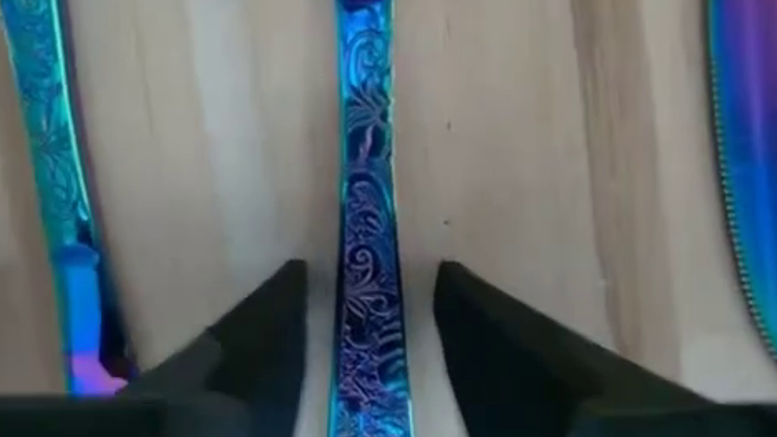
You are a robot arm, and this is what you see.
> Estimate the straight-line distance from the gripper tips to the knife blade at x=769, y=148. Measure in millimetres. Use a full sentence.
Measured at the fingertips, my distance to the knife blade at x=769, y=148 is 75 mm.
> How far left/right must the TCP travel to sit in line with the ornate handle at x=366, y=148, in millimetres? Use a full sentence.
The sideways correction needed to align the end effector with the ornate handle at x=366, y=148 is 4 mm to the left.
